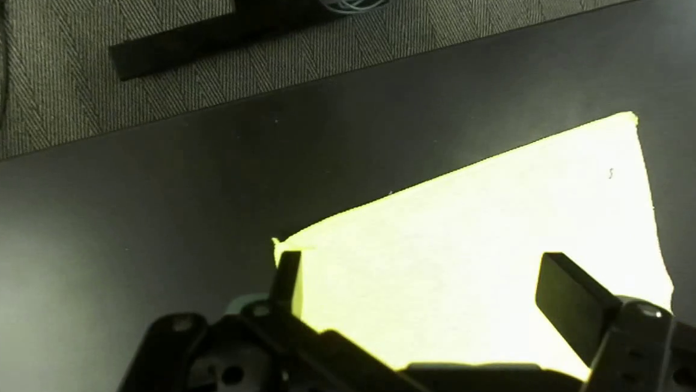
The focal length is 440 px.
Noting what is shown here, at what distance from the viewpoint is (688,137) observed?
389 mm

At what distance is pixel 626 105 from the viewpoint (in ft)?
1.239

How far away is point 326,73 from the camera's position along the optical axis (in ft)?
3.573

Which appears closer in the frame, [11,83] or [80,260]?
[80,260]

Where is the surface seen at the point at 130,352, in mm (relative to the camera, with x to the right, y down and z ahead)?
(-161, 115, 319)

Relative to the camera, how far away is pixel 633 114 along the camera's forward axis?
14.92 inches

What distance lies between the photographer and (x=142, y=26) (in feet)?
3.310

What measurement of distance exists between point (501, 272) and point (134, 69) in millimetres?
894

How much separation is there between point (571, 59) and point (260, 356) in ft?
1.193

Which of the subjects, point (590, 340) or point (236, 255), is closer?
point (590, 340)

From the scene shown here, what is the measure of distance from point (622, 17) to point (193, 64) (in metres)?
0.897

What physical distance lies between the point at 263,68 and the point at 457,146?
2.648 ft

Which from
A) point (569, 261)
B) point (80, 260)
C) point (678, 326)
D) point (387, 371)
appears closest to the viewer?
point (387, 371)

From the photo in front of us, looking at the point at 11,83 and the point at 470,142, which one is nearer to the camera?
the point at 470,142

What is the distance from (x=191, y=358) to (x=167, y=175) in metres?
0.249

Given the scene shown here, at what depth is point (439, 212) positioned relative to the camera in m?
0.354

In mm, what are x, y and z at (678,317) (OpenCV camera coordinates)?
(294, 108, 396)

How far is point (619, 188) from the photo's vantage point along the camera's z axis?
1.243 ft

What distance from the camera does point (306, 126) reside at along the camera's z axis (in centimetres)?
33.2

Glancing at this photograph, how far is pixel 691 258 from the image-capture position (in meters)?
0.394

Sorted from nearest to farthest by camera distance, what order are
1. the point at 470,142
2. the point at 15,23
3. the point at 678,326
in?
1. the point at 678,326
2. the point at 470,142
3. the point at 15,23

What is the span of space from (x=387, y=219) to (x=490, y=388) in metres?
0.259

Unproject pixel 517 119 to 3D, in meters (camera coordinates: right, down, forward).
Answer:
(0.137, -0.062, 0.362)
